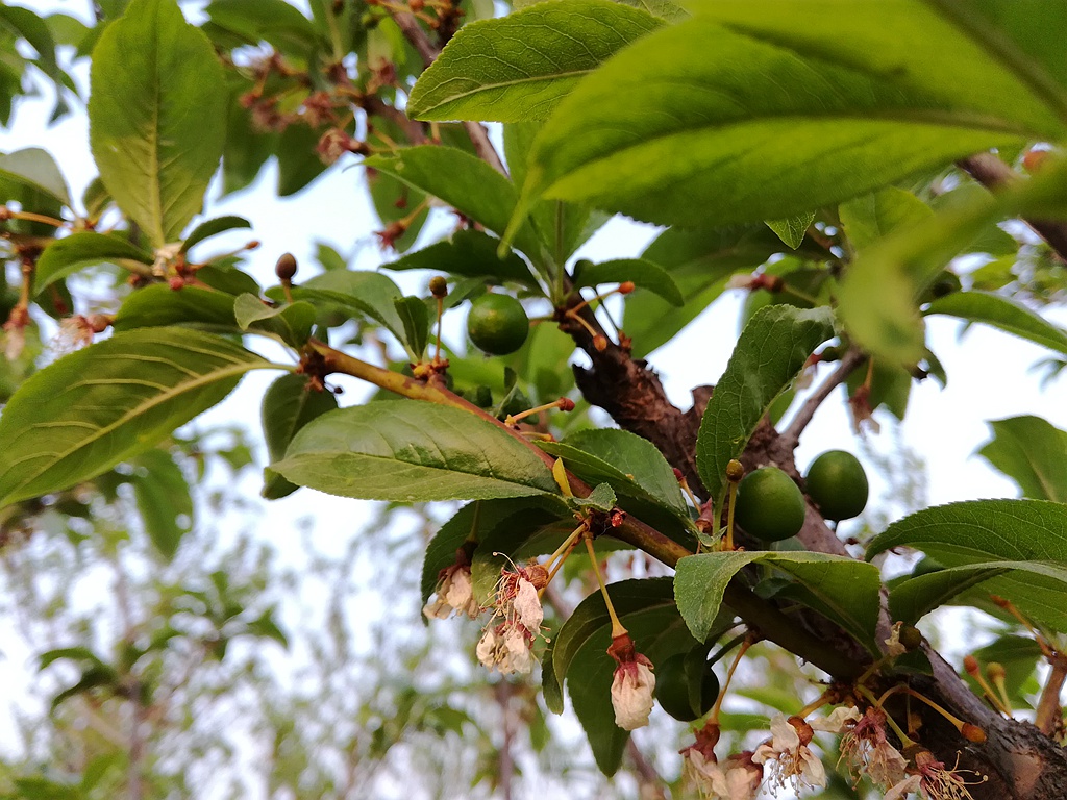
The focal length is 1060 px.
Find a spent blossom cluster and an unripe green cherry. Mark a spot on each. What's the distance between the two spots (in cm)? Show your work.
Spent blossom cluster: pixel (515, 620), depth ≈ 21.0 cm
Unripe green cherry: pixel (769, 504), depth ≈ 22.4 cm
Difference across the image ≈ 5.8 cm
Depth difference = 22.4 - 21.0 = 1.4 cm
Distance = √(difference across the image² + depth difference²) = √(5.8² + 1.4²) = 6.0 cm
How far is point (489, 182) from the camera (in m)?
0.270
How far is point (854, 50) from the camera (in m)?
0.131
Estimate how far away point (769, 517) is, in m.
0.224
